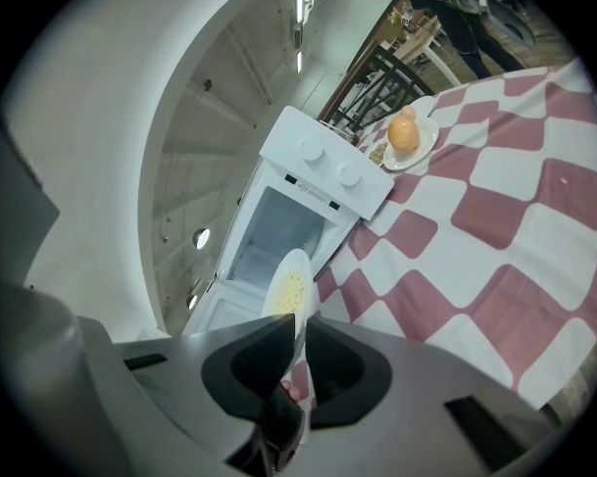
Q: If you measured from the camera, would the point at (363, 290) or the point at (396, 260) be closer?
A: the point at (396, 260)
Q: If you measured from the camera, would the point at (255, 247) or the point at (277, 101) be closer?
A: the point at (255, 247)
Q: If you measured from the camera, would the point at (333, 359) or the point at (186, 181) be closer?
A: the point at (333, 359)
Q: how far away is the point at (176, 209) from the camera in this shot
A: 283.4 centimetres
